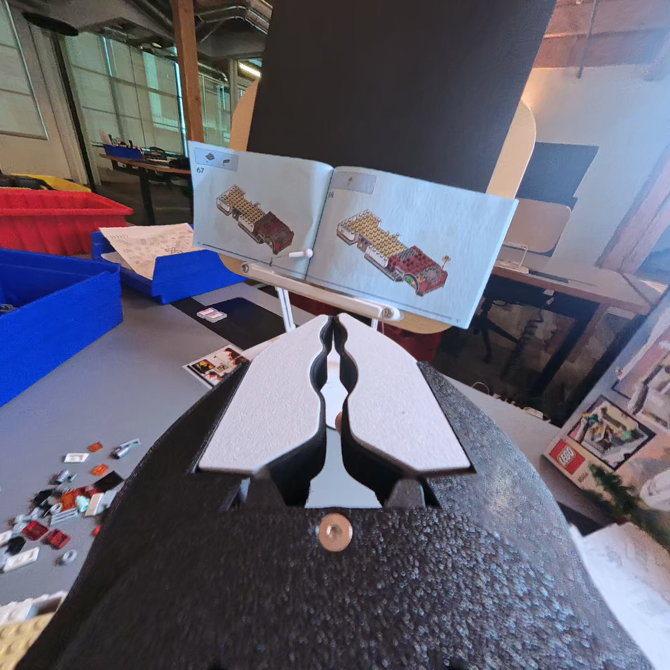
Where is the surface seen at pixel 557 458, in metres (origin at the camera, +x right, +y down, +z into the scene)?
(0.277, 0.154, 0.350)

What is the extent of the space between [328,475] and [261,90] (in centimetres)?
45.0

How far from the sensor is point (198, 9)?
3.382 m

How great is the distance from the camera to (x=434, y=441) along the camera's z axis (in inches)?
2.73

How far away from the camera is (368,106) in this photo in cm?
29.1

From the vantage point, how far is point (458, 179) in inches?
10.74

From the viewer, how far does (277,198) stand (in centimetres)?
33.2

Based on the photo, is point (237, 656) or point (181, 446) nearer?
point (237, 656)

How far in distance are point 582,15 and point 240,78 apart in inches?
195.68

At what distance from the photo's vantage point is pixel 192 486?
6.0cm

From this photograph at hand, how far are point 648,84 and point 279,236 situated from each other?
18.935 ft

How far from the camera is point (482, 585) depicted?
4.3 cm

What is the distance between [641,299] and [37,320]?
5.953 ft

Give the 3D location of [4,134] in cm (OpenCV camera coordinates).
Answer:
(-551.1, -335.1, 469.0)

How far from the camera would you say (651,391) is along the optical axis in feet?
0.886

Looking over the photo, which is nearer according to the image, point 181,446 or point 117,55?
point 181,446

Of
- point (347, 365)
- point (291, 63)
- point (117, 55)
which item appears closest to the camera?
point (347, 365)
